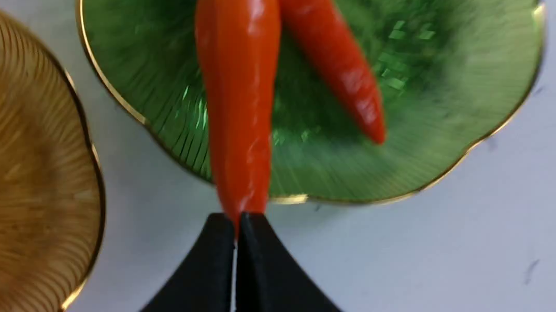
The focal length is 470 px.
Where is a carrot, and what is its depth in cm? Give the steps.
Position in the image: (313, 18)
Edge pixels: (306, 55), (350, 32)
Size in the image = sqrt((350 - 306)^2 + (55 - 32)^2) = 50 px
Actual size ≈ 2.7 cm
Distance from the camera = focal length * actual size / size in the image = 470 * 2.7 / 50 = 25.4 cm
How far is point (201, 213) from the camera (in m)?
0.281
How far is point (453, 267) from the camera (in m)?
0.299
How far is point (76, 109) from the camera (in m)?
0.246
